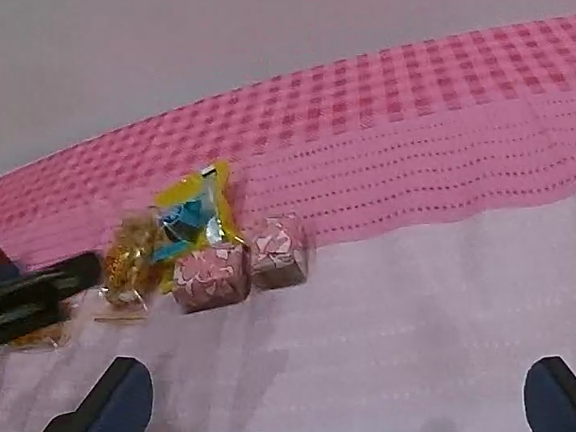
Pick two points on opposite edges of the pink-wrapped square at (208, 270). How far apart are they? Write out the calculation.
Physical size ≈ 3.9 cm
Edge pixels: (203, 248), (216, 305)
Size in the image = √((216 - 203)² + (305 - 248)²) = 58 px
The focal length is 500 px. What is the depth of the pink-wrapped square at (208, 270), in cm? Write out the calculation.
Depth = focal length × physical size / size in the image = 500 × 3.9 / 58 = 33.6 cm
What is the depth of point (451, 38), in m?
0.511
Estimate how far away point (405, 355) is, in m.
0.252
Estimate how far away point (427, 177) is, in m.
0.350
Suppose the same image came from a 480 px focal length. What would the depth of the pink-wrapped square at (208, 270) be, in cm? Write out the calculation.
Depth = focal length × physical size / size in the image = 480 × 3.9 / 58 = 32.3 cm
